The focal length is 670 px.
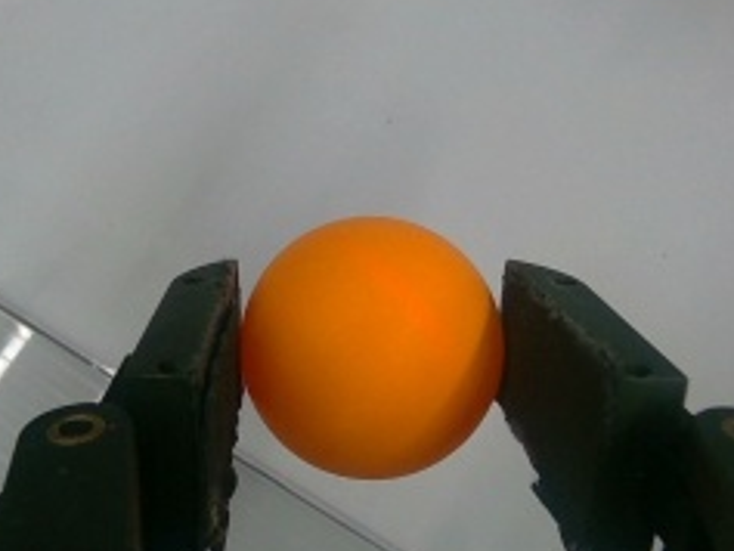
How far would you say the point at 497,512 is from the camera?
0.247 m

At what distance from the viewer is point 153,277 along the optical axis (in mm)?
267

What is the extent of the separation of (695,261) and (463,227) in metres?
0.092

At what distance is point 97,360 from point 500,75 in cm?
20.8

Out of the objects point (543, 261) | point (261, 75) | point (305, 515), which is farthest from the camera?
point (261, 75)

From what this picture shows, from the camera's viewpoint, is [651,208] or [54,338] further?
[651,208]

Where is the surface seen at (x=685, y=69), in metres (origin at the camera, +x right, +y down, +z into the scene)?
(0.137, -0.089, 0.301)

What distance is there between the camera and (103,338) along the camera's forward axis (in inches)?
10.23

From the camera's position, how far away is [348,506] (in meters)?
0.245

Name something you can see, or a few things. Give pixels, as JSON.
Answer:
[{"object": "orange ball", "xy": [370, 348]}]

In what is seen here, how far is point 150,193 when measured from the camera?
0.911 ft

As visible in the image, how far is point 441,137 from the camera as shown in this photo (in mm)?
289

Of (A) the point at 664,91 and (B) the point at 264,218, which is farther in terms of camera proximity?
(A) the point at 664,91

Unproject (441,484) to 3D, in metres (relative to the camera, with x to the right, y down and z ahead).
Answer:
(0.027, 0.076, 0.249)

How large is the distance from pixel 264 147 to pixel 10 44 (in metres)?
0.132

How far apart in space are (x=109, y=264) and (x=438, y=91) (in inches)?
6.23

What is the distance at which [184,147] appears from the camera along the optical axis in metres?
0.284

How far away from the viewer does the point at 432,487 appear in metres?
0.248
